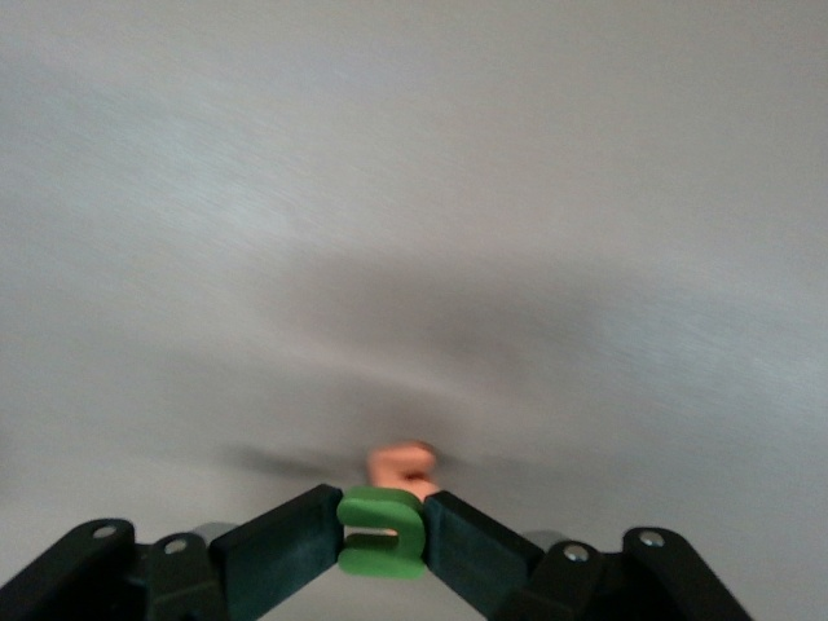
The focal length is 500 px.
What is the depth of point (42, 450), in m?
0.18
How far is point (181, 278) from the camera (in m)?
0.17
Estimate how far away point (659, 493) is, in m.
0.19
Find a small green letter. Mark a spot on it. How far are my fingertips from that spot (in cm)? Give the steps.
Where the fingertips would meet: at (386, 505), depth ≈ 16.4 cm
Small green letter: at (366, 507), depth ≈ 13.5 cm
Ahead = object depth - fingertip depth = 13.5 - 16.4 = -2.9 cm
Right of the fingertips ≈ -0.3 cm
Down from the fingertips ≈ -1.1 cm
Distance = sqrt(ahead^2 + right^2 + down^2) = sqrt((-2.9)^2 + (-0.3)^2 + (-1.1)^2) = 3.1 cm
